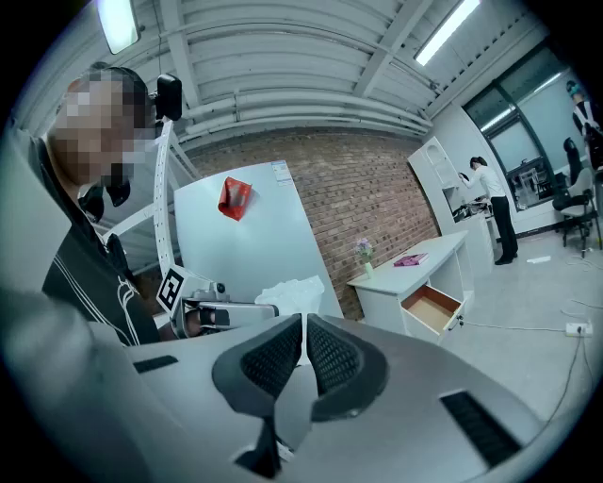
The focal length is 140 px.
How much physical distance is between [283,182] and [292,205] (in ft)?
0.389

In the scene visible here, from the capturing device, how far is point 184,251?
480 millimetres

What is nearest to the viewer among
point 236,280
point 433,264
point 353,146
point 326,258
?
point 236,280

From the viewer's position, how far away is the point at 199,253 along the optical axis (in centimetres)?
49.1

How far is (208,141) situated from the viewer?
125.1 centimetres

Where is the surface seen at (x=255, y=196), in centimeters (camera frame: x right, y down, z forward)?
(-20.0, -18.6, 57.3)

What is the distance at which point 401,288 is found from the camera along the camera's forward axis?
2.251 ft

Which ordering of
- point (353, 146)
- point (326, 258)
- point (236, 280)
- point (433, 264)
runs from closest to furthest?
point (236, 280) < point (433, 264) < point (326, 258) < point (353, 146)

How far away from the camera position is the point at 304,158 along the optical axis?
4.715 ft

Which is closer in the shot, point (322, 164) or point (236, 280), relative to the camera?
point (236, 280)

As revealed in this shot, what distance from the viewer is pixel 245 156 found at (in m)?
1.303

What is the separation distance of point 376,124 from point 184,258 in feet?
9.118

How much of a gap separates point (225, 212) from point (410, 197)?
2.244 m

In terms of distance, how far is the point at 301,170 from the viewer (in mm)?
1398

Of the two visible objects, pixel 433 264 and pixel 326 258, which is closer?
pixel 433 264

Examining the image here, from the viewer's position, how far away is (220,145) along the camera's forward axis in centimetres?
127.3

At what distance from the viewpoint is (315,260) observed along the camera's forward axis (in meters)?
0.576

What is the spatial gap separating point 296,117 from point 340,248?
61.72 inches

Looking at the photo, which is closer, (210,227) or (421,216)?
(210,227)

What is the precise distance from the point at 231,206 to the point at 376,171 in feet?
6.020

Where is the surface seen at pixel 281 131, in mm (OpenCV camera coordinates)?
(-260, -1315, 1461)

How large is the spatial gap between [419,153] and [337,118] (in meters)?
1.322

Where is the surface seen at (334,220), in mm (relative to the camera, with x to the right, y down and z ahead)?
(306, -198, 1364)
